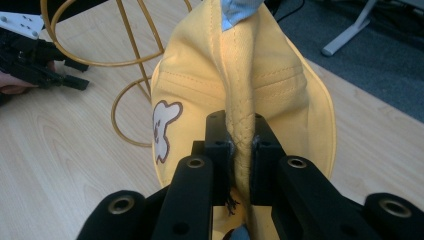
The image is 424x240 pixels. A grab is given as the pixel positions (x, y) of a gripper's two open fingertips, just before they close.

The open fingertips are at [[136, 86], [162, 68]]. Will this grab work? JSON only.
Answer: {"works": false, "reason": "too_narrow"}

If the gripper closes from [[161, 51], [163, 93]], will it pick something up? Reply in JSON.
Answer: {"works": true}

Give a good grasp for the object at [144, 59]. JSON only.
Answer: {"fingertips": [[139, 72], [149, 88]]}

